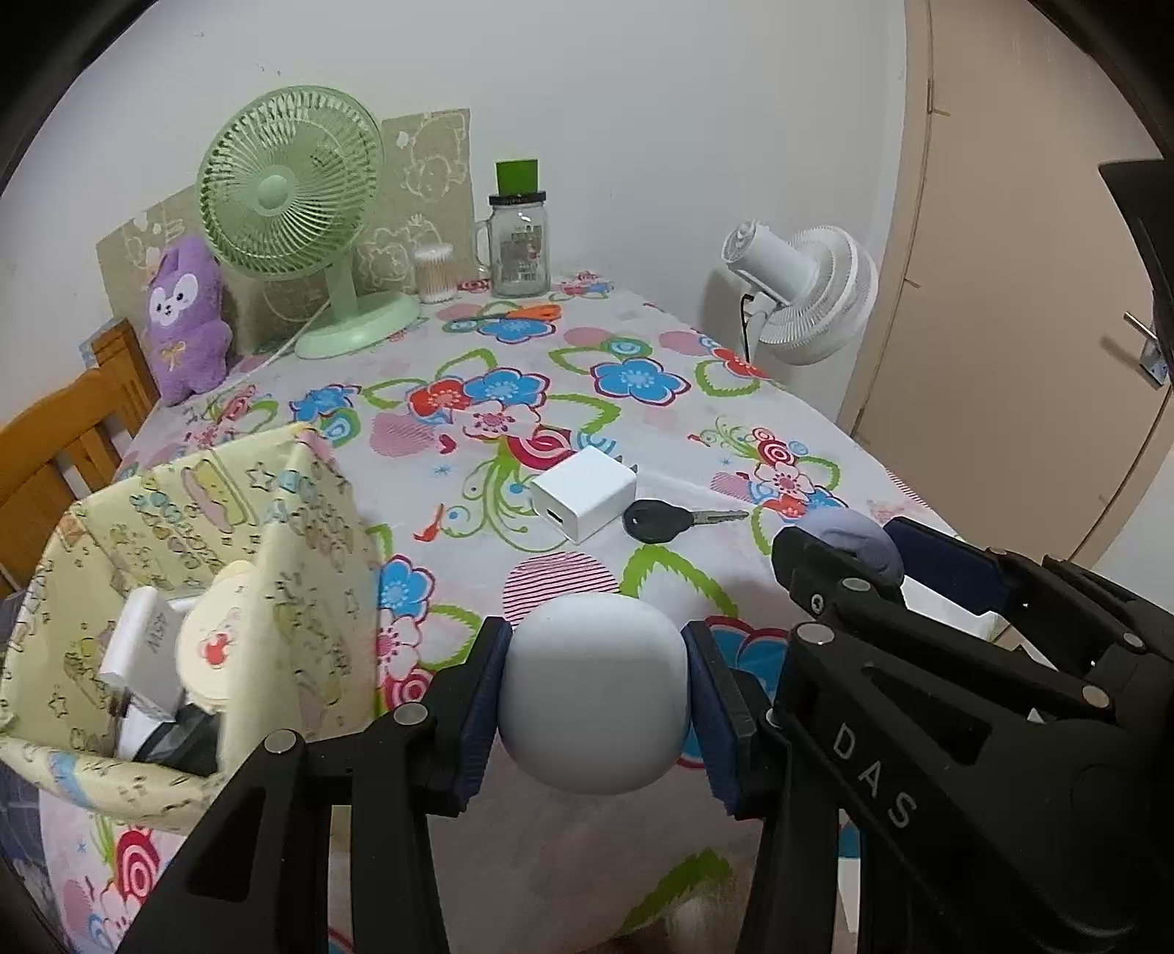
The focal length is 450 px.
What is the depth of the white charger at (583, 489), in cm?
25.2
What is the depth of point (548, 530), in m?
0.250
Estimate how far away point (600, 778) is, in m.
0.091
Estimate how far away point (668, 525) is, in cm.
24.8
